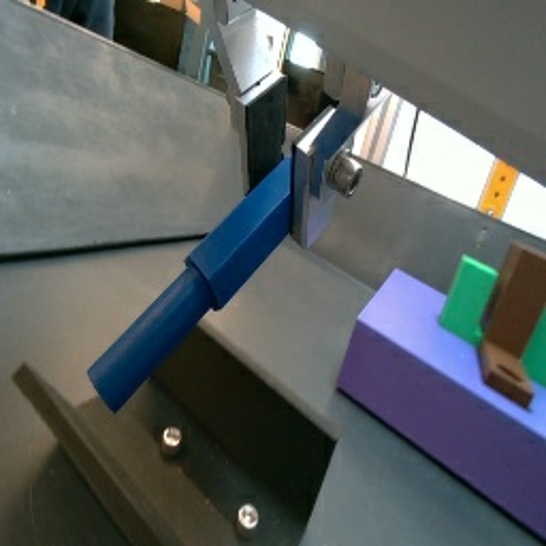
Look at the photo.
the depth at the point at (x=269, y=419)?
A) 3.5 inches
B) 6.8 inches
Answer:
B
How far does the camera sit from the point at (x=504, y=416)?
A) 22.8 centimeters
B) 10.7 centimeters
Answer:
A
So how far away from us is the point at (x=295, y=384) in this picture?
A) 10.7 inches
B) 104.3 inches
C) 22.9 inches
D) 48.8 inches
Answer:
A
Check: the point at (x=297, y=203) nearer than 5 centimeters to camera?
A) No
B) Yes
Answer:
A
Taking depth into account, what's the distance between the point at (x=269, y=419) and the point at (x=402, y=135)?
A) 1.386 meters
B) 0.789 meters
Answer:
A
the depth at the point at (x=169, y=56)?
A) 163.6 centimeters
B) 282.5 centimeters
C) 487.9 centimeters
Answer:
B
